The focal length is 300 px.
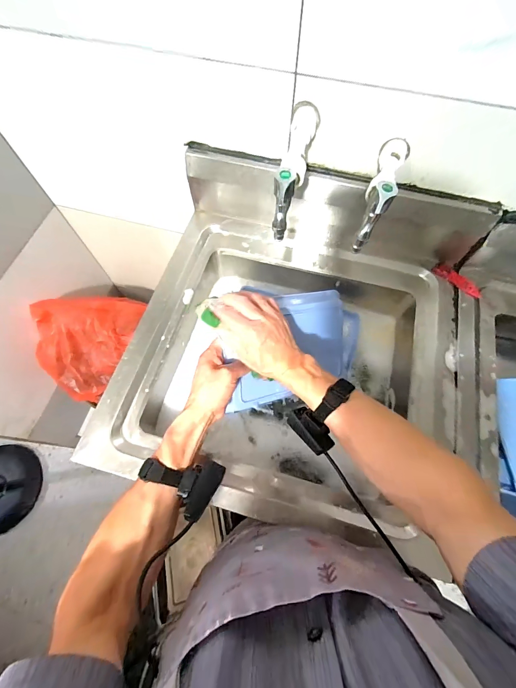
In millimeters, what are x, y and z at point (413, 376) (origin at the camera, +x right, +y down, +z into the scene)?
(287, 60, 551)

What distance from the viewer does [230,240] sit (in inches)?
27.20

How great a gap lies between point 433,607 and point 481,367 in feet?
1.513

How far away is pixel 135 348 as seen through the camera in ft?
1.862

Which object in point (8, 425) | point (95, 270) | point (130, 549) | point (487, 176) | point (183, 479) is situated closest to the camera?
point (130, 549)

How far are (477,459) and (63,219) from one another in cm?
127.1

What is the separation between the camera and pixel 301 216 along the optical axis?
660 millimetres

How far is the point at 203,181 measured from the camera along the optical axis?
658 mm

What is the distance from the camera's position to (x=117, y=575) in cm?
30.5

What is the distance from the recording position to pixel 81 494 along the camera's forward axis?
1.450 metres

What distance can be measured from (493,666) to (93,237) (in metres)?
1.317

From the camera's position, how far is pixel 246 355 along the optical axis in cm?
43.2

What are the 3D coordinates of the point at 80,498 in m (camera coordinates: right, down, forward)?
(-0.861, 0.749, 1.442)

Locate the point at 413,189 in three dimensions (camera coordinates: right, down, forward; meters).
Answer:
(0.292, -0.290, 0.559)

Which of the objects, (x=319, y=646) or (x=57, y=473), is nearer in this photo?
(x=319, y=646)

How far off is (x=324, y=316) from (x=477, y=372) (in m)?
0.299

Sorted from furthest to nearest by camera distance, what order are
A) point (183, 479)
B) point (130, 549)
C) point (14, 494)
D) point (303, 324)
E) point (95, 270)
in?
1. point (14, 494)
2. point (95, 270)
3. point (303, 324)
4. point (183, 479)
5. point (130, 549)

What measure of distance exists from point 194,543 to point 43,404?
80.7cm

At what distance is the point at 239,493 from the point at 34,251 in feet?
3.275

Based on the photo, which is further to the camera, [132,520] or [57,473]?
[57,473]

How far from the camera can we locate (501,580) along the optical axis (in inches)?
8.42

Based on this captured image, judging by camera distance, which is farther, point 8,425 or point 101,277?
point 101,277

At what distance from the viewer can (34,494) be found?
1.390 m
